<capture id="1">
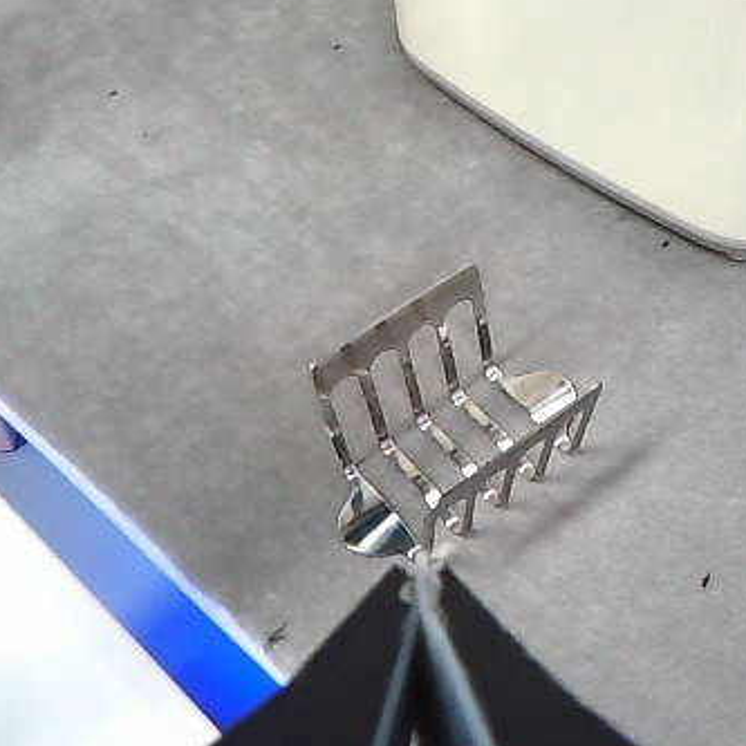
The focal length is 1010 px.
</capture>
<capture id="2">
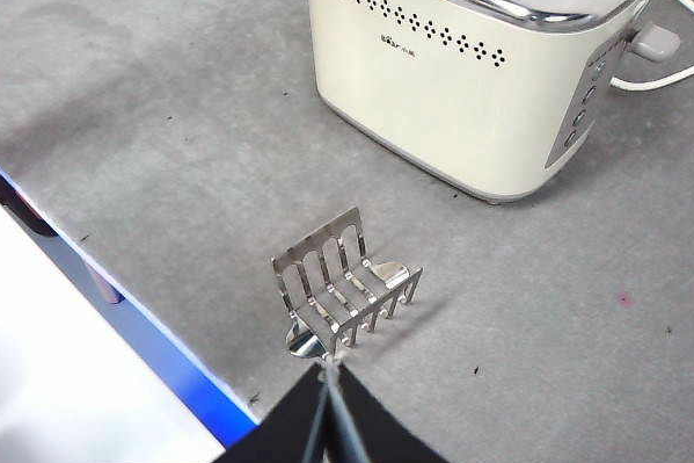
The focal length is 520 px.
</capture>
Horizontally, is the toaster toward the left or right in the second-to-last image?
right
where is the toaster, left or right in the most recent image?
right
